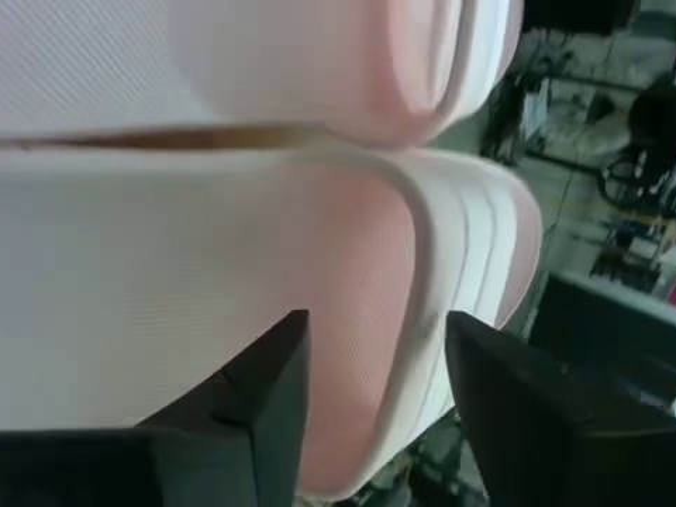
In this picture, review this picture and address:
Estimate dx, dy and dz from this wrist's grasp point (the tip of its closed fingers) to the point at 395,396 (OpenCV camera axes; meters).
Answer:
(0.002, 0.019, 0.007)

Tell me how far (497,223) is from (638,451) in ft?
0.305

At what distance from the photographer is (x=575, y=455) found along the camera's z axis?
0.059 metres

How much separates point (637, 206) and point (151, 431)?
116.64 inches

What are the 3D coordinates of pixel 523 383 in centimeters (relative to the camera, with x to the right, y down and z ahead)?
(2.9, 2.0, 7.1)

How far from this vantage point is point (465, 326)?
3.81 inches

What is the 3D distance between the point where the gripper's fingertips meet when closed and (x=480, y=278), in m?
0.038

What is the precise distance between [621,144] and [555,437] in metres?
3.295

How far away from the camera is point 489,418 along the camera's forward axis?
3.30 inches

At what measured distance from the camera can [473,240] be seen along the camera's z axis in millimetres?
123

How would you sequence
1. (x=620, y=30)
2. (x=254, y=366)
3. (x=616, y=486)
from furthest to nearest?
1. (x=620, y=30)
2. (x=254, y=366)
3. (x=616, y=486)

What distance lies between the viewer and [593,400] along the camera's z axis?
6.4 centimetres

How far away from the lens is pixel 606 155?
2893 mm

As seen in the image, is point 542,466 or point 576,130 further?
point 576,130

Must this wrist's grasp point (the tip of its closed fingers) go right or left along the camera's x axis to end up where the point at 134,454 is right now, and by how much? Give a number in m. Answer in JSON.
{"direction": "left", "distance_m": 0.028}

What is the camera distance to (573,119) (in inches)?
112.82

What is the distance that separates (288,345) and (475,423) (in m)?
0.040

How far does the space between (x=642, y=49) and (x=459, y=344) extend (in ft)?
9.832

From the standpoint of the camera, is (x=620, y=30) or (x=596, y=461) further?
(x=620, y=30)

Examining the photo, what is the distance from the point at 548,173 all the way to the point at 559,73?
69.3 cm

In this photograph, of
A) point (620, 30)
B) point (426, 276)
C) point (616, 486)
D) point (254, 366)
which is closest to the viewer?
point (616, 486)

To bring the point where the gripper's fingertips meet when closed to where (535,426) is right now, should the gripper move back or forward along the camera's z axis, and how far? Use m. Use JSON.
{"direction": "back", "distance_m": 0.041}

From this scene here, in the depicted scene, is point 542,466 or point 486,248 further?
point 486,248

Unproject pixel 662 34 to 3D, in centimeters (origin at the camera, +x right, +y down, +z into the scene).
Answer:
(155.4, -104.7, 213.7)

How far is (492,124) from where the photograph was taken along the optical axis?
2.703 metres

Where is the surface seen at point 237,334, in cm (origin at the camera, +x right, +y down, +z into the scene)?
(-3.3, 2.7, 15.4)

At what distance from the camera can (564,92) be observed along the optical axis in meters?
2.806
